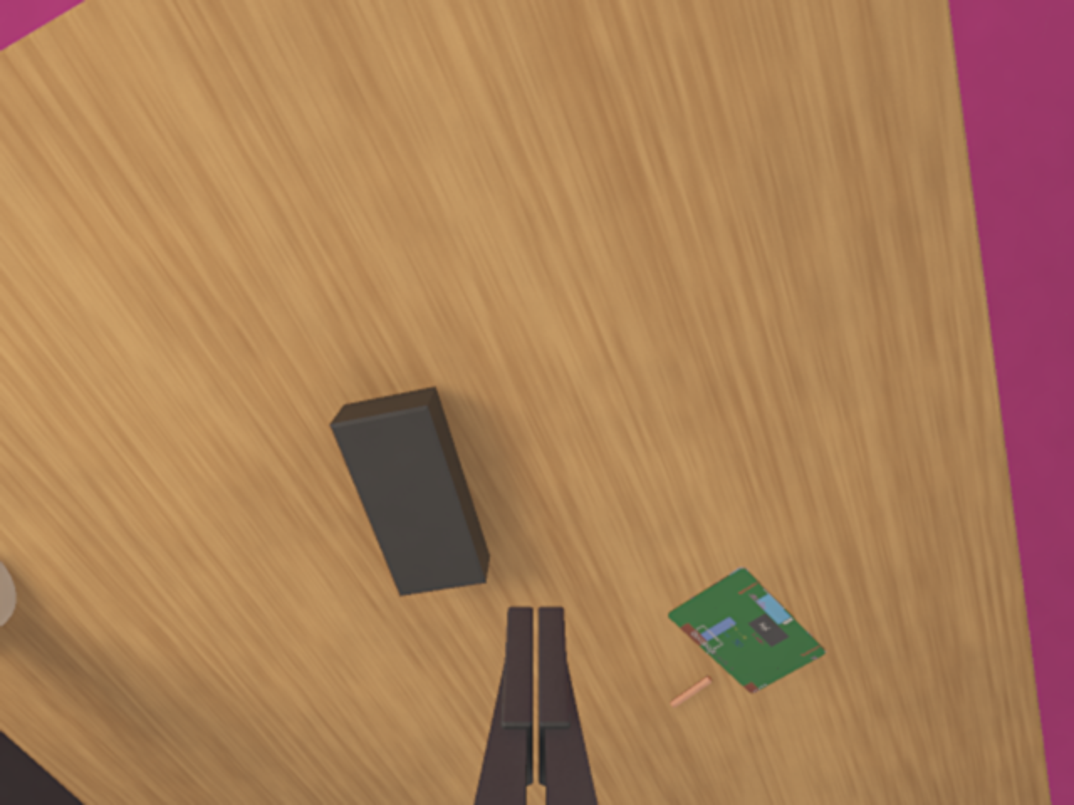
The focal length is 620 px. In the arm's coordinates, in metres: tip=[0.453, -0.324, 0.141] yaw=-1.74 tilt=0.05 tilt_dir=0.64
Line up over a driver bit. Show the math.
Driver bit: pixel (690, 691)
Where the gripper would land: (548, 345)
Error right in the image ≈ 0.091 m
Error up in the image ≈ -0.222 m
Image right, in the arm's axes = (cos(yaw), sin(yaw)) = (cos(-1.74), sin(-1.74)) = (-0.168, -0.986)
Image up, in the arm's axes = (-sin(yaw), cos(yaw)) = (0.986, -0.168)
Move = error right × image right + error up × image up = 0.091 × (-0.168, -0.986) + (-0.222) × (0.986, -0.168) = (-0.234, -0.052) m
Goal = tip + move = (0.453, -0.324) + (-0.234, -0.052) = (0.219, -0.376) m
Length of the move = √((-0.234)² + (-0.052)²) = 0.240 m
Lined up before the move (within 0.02 m)? 0.240 ≥ 0.02, so no
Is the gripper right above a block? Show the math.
Block: pixel (413, 490)
Where the gripper would land: (548, 345)
Error right in the image ≈ -0.063 m
Error up in the image ≈ -0.066 m
Image right, in the arm's axes = (cos(yaw), sin(yaw)) = (cos(-1.74), sin(-1.74)) = (-0.168, -0.986)
Image up, in the arm's axes = (-sin(yaw), cos(yaw)) = (0.986, -0.168)
Move = error right × image right + error up × image up = -0.063 × (-0.168, -0.986) + (-0.066) × (0.986, -0.168) = (-0.054, 0.073) m
Goal = tip + move = (0.453, -0.324) + (-0.054, 0.073) = (0.399, -0.251) m
Length of the move = √((-0.054)² + 0.073²) = 0.091 m
Lined up (within 0.02 m)? 0.091 ≥ 0.02, so no
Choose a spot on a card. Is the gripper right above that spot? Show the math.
Card: pixel (747, 631)
Where the gripper would land: (548, 345)
Error right in the image ≈ 0.119 m
Error up in the image ≈ -0.173 m
Image right, in the arm's axes = (cos(yaw), sin(yaw)) = (cos(-1.74), sin(-1.74)) = (-0.168, -0.986)
Image up, in the arm's axes = (-sin(yaw), cos(yaw)) = (0.986, -0.168)
Move = error right × image right + error up × image up = 0.119 × (-0.168, -0.986) + (-0.173) × (0.986, -0.168) = (-0.191, -0.088) m
Goal = tip + move = (0.453, -0.324) + (-0.191, -0.088) = (0.262, -0.412) m
Length of the move = √((-0.191)² + (-0.088)²) = 0.210 m
Lined up (within 0.02 m)? 0.210 ≥ 0.02, so no
